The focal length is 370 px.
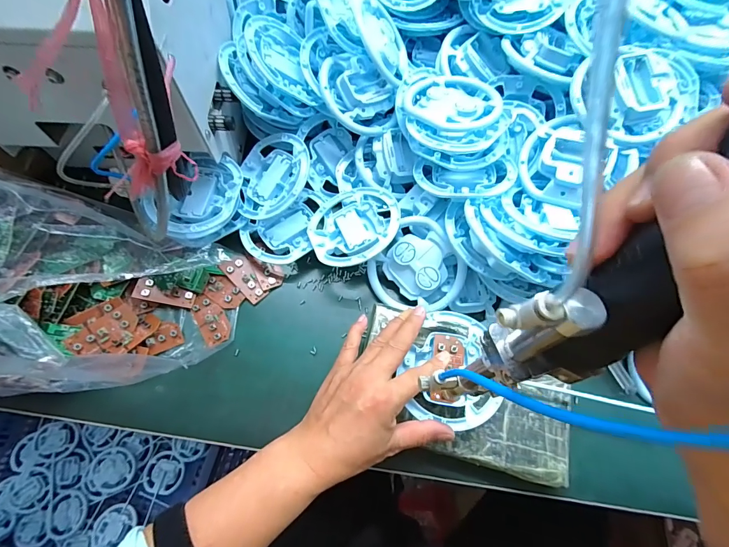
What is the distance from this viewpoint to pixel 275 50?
409 millimetres

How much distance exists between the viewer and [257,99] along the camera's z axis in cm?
40.5

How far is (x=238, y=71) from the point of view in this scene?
0.40m

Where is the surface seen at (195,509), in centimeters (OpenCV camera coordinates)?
(-12.3, 17.2, 26.9)

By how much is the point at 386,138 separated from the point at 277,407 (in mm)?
322

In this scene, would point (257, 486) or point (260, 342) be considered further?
point (260, 342)

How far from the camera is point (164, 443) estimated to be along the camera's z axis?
1.01 m

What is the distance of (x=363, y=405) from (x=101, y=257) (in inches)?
12.76

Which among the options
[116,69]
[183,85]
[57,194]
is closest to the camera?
[116,69]

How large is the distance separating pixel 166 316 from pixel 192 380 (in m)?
0.08

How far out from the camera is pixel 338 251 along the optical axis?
0.40 meters

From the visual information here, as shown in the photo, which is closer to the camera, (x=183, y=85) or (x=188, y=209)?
(x=183, y=85)

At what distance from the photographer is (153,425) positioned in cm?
36.6

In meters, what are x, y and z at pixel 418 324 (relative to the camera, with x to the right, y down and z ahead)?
(0.051, 0.048, 0.343)

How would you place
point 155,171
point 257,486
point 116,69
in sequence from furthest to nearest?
point 257,486, point 155,171, point 116,69

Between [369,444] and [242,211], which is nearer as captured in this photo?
[369,444]

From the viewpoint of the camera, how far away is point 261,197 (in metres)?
0.42

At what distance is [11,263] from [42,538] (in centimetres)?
98.5

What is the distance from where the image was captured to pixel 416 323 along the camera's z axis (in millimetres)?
343

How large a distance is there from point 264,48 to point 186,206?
7.49 inches

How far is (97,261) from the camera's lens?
1.298 ft

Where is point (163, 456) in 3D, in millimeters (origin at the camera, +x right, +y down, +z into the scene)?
(-541, 491, 992)

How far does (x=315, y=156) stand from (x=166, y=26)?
19.8 cm
